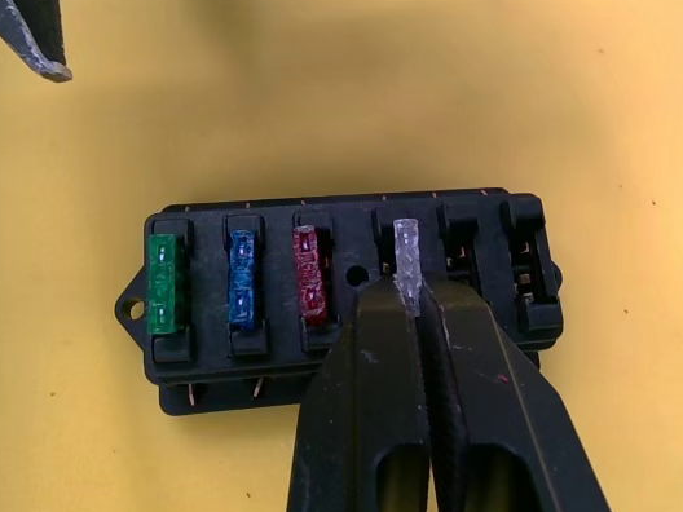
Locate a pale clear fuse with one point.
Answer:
[408,266]

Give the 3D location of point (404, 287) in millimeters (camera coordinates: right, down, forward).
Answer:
(12, 6, 97)

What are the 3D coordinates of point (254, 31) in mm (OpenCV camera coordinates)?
(-26, -67, 152)

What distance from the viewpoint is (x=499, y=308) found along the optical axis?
0.370 ft

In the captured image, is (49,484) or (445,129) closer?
(49,484)

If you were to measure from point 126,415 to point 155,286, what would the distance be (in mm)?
34

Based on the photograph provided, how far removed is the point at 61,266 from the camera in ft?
0.42

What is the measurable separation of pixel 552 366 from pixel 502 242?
0.127ft

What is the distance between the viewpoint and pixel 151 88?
5.67 inches

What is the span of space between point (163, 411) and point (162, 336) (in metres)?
0.02

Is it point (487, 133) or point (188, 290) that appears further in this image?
point (487, 133)

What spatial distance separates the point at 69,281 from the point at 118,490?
50 millimetres

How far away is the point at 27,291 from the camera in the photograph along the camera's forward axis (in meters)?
0.12

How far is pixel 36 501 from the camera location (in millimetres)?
113

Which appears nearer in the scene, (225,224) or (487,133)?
(225,224)

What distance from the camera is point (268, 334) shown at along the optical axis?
0.11 m

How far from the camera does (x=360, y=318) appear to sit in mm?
75

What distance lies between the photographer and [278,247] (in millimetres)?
115
